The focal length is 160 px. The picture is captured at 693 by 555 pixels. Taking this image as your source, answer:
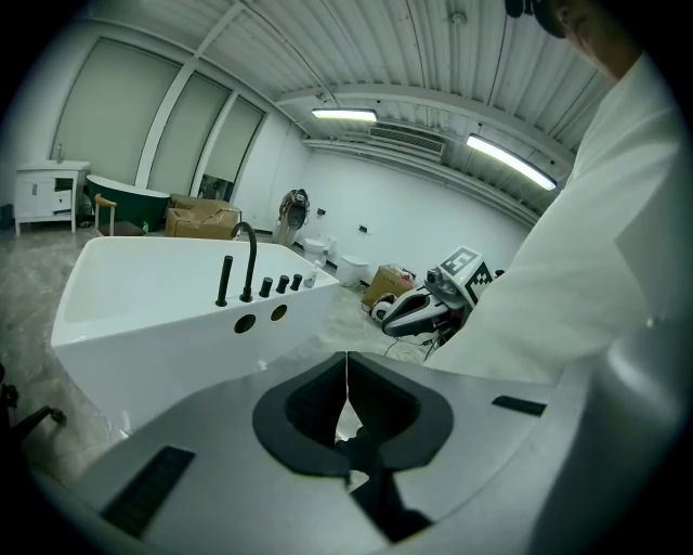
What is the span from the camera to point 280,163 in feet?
10.352

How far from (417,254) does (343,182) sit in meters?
2.229

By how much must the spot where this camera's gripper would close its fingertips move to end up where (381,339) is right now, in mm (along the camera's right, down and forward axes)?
(425, 704, 1726)

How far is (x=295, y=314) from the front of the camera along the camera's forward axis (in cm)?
94.8

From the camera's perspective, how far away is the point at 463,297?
0.680ft

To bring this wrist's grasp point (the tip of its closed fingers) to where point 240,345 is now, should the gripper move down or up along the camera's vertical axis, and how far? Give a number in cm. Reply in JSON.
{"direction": "down", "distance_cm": 26.8}

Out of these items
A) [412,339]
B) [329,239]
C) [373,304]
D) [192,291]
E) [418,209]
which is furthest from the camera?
[329,239]

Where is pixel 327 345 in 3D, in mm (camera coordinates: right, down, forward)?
(-156, 624, 1399)

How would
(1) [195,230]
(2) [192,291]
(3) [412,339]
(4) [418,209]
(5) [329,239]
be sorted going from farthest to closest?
(5) [329,239], (4) [418,209], (3) [412,339], (1) [195,230], (2) [192,291]

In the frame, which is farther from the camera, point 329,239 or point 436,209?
point 329,239

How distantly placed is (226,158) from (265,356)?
3.534m

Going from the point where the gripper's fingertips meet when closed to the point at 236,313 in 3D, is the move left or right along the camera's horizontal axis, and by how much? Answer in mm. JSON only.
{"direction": "left", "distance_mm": 426}

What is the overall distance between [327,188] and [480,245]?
11.140 feet

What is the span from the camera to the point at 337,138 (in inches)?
118.36

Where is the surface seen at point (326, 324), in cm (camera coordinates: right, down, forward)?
(-19.5, 51.5, 167.5)

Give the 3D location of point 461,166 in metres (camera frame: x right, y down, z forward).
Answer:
(2.030, -1.904, 2.173)

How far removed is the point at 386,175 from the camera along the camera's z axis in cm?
298.6

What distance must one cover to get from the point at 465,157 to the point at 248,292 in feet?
10.852

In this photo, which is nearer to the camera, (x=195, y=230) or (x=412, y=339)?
(x=195, y=230)

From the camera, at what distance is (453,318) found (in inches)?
8.91

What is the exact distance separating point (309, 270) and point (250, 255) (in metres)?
0.684

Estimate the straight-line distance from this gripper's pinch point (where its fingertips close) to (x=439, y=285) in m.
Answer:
0.206

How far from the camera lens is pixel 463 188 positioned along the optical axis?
7.546 feet

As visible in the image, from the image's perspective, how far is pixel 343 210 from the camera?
3449 millimetres

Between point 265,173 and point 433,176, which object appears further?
point 265,173

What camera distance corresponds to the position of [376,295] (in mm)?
2454

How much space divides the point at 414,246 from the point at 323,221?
2.083 meters
